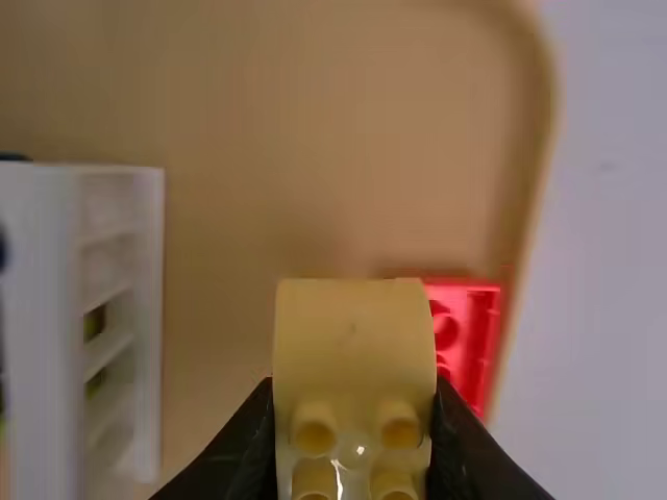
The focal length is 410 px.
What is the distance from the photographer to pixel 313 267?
0.397 feet

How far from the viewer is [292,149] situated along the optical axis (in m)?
0.113

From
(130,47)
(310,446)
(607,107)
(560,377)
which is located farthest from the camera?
(560,377)

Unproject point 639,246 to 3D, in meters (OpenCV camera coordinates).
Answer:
(0.101, -0.003, 0.136)

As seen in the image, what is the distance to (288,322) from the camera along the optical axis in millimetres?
84

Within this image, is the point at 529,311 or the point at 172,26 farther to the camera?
the point at 529,311

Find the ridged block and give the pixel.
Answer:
[120,208]

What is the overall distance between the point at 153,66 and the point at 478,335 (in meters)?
0.118

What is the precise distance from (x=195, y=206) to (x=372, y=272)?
5.4 cm

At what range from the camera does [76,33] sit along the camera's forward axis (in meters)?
0.099

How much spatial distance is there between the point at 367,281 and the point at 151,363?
0.234ft

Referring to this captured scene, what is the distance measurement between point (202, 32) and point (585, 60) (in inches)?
4.28

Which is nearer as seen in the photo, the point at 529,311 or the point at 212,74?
the point at 212,74

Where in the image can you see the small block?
(474, 345)

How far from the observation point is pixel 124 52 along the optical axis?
0.333 ft

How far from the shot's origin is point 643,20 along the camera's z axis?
119 millimetres

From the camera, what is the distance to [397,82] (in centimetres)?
11.2

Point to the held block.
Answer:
[354,333]

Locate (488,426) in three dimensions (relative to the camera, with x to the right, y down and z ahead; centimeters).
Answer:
(5.2, 6.2, 14.4)

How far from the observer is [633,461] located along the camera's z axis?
0.158 m
